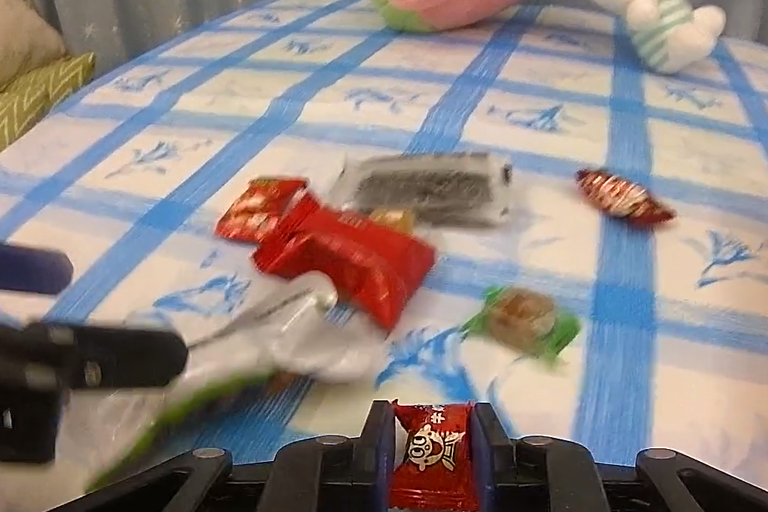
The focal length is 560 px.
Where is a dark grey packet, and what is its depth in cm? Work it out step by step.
Location: (430, 192)
Endpoints: (330, 190), (512, 190)
Apparent span = 512 - 330 = 182 px
Physical span ~ 8.8 cm
Depth = focal length * physical span / apparent span = 560 * 8.8 / 182 = 27.1 cm
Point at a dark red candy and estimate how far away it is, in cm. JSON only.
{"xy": [624, 199], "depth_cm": 26.3}
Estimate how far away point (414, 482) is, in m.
0.13
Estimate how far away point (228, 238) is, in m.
0.26
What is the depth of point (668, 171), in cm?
30.6
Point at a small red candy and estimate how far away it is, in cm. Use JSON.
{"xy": [435, 465], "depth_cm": 12.8}
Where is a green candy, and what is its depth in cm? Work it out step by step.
Location: (523, 322)
Endpoints: (513, 351), (533, 290)
Apparent span = sqrt((533 - 513)**2 + (351 - 290)**2) = 64 px
Physical span ~ 2.4 cm
Depth = focal length * physical span / apparent span = 560 * 2.4 / 64 = 21.0 cm
